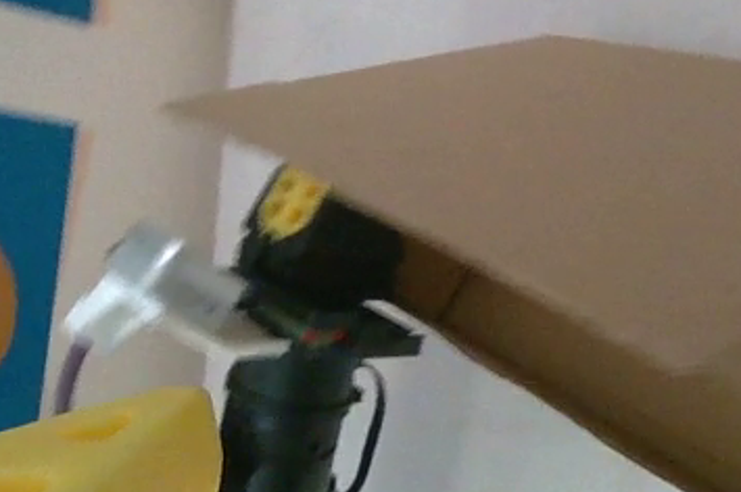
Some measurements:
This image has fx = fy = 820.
Tell me the gap between the fingertips and the box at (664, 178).
A: 130.5 cm
B: 60.2 cm
C: 27.8 cm
D: 12.8 cm
Answer: D
